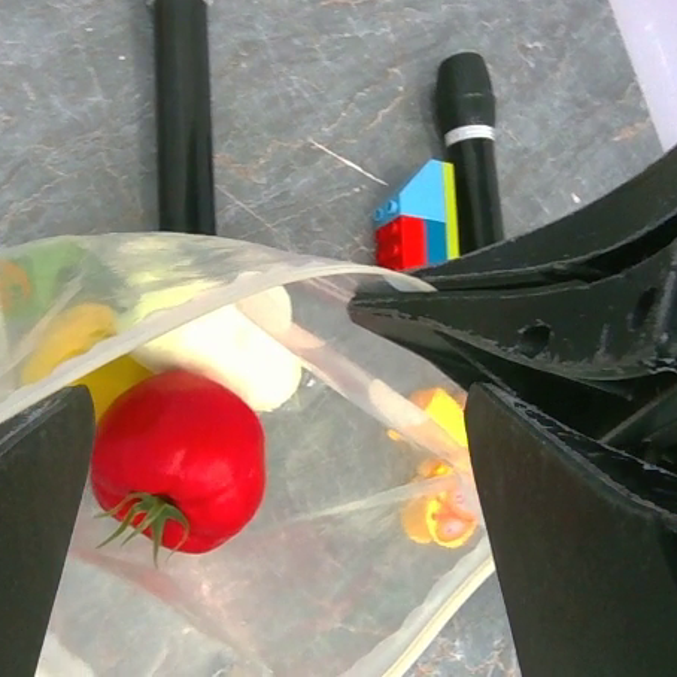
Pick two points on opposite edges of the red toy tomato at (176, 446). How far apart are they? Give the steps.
Actual size ≈ 7.9 cm
Opposite edges: (170, 372), (185, 552)
Size in the image = sqrt((185 - 170)^2 + (552 - 372)^2) = 181 px
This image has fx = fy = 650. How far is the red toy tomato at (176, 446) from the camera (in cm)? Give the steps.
Distance = focal length * actual size / size in the image = 650 * 7.9 / 181 = 28.4 cm
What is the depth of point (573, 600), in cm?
9.4
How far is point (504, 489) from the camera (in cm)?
12.2
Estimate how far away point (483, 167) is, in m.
0.485
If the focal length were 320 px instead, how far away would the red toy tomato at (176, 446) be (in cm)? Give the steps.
Distance = focal length * actual size / size in the image = 320 * 7.9 / 181 = 14.0 cm
